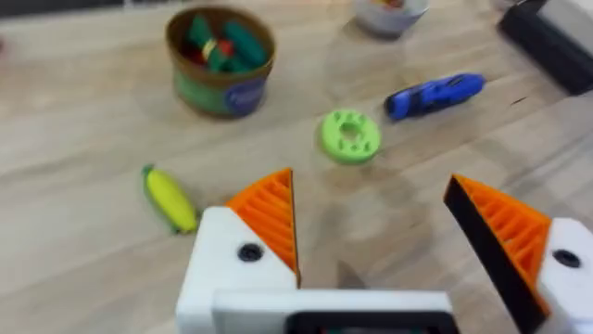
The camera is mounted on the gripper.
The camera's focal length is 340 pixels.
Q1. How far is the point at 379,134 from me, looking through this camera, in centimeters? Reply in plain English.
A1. It's roughly 53.1 cm from the lens.

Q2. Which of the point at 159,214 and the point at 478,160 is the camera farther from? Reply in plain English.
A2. It's the point at 478,160.

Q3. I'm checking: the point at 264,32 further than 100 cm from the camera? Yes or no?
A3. no

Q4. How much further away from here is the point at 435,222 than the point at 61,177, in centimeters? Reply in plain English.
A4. Estimated 6.9 cm.

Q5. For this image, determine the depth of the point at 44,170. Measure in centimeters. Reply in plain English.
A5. It's about 39.6 cm away.

